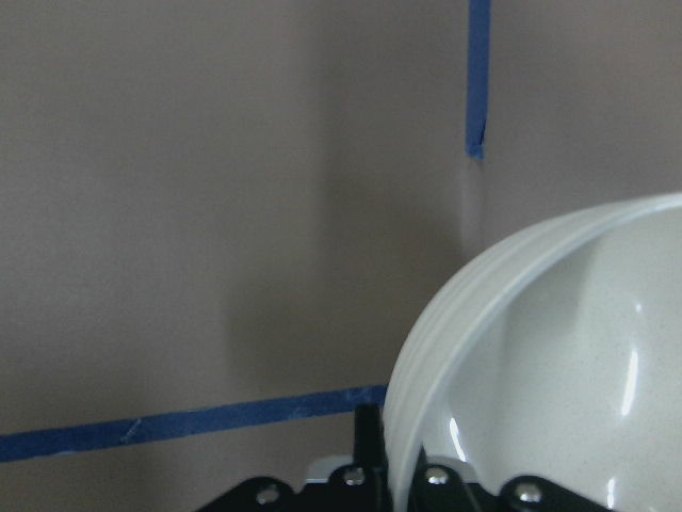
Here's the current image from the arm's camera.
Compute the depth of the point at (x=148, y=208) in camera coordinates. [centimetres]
17.3 cm

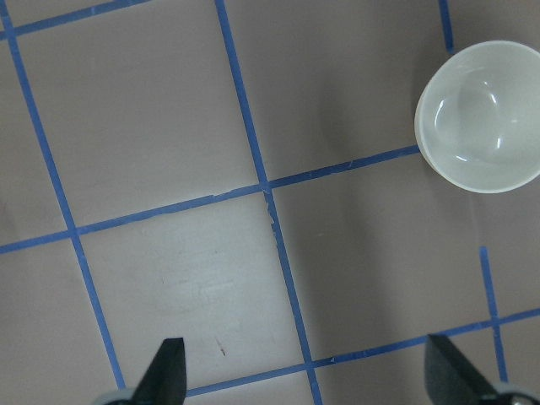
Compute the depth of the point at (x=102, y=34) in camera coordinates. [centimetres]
44.3 cm

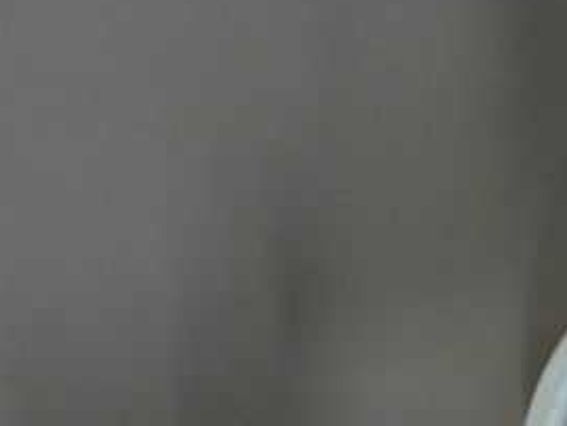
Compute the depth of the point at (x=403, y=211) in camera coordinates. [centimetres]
28.9 cm

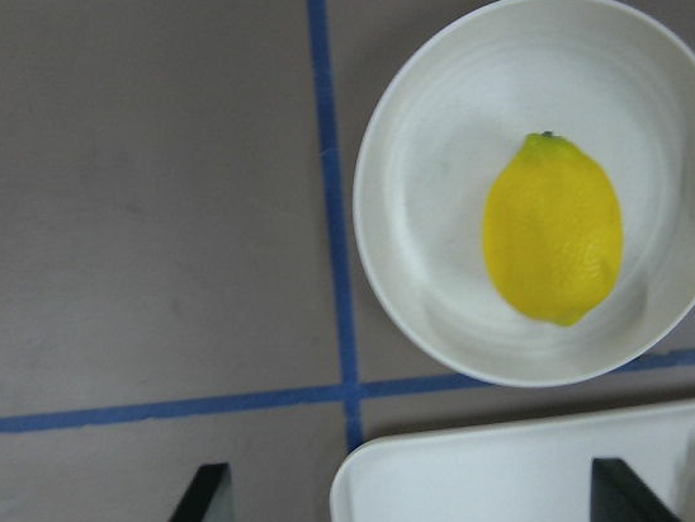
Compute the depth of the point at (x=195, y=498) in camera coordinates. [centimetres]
12.9 cm

